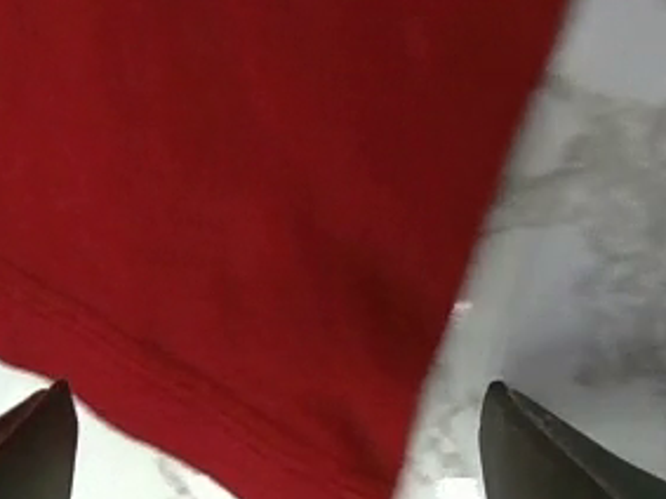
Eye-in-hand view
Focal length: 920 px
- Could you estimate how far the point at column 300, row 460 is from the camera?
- 17.5 cm
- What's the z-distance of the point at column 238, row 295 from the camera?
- 16.6 cm
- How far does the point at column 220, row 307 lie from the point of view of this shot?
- 16.9 cm
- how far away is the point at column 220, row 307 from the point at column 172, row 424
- 3.3 cm
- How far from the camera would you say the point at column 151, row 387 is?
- 18.5 cm
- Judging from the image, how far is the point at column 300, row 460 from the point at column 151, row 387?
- 3.5 cm
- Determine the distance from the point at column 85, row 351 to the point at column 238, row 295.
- 4.4 cm
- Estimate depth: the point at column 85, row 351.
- 19.0 cm
